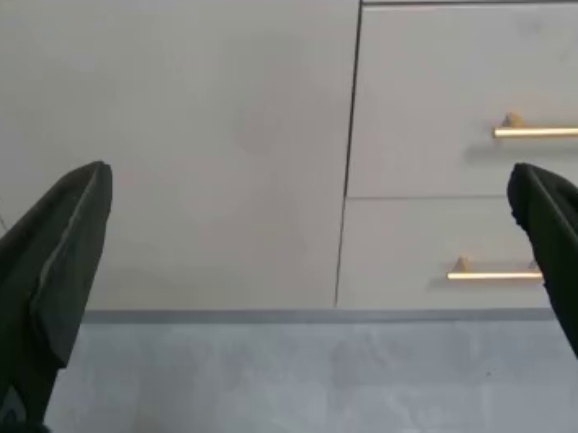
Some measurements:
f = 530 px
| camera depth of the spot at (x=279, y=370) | 745 millimetres. |
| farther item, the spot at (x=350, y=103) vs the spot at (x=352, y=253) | The spot at (x=352, y=253). |
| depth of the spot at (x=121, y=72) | 501 millimetres. |
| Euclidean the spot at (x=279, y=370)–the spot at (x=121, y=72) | 449 millimetres. |
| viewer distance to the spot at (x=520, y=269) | 764 millimetres. |
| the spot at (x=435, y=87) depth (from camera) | 523 millimetres. |
